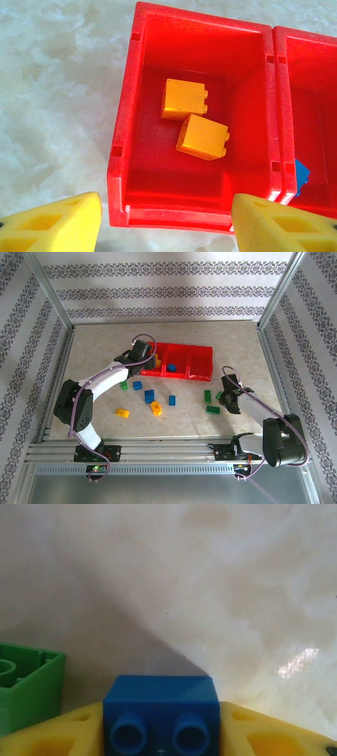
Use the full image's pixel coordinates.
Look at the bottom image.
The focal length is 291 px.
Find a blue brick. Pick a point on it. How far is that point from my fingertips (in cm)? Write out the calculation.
Where the fingertips would meet: pixel (159, 717), depth ≈ 9.3 cm
Blue brick: pixel (161, 719), depth ≈ 7.6 cm
Ahead = object depth - fingertip depth = 7.6 - 9.3 = -1.7 cm
Right of the fingertips ≈ 0.0 cm
Down from the fingertips ≈ -0.6 cm
Straight-line distance = √(ahead² + right² + down²) = √((-1.7)² + 0.0² + (-0.6)²) = 1.8 cm
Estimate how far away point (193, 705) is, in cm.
7.6
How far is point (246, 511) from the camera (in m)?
0.09
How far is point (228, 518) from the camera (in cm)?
8.8
